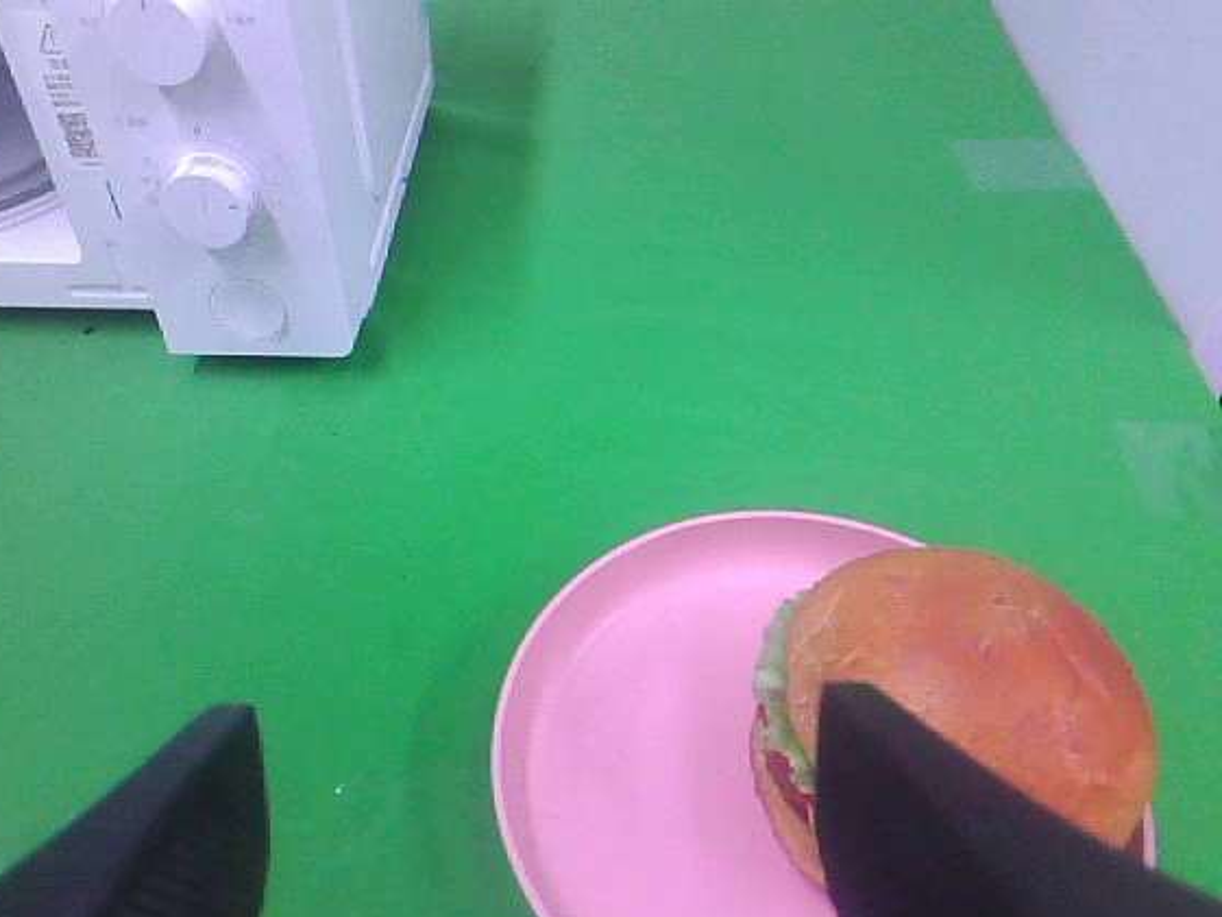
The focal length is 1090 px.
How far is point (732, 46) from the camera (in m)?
0.778
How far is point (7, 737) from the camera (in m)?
0.413
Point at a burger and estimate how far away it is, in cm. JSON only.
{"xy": [976, 643], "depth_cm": 31.9}
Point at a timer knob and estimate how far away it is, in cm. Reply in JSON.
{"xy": [160, 38], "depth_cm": 40.1}
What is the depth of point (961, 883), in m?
0.089
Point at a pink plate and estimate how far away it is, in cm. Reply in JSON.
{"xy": [652, 870], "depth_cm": 37.3}
